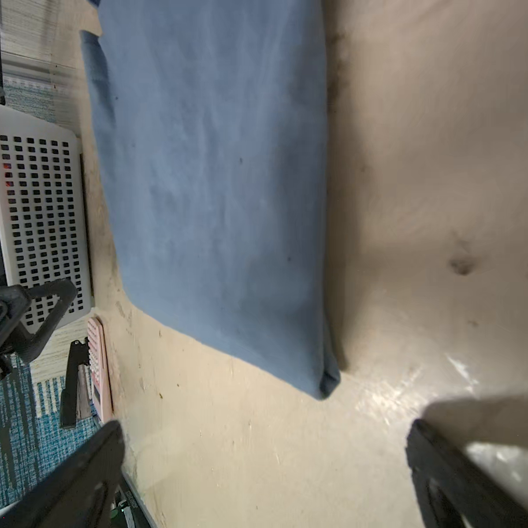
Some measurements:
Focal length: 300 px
**how far is the grey cloth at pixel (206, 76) off the gripper line vertically in the hand cam
Don't use digits.**
Ninety-seven millimetres up

**What forward advance puts the fingertips level with the grey cloth? Don't use digits.**
Eighty-six millimetres

**Would you say the grey cloth is left or right of the gripper?**
Left

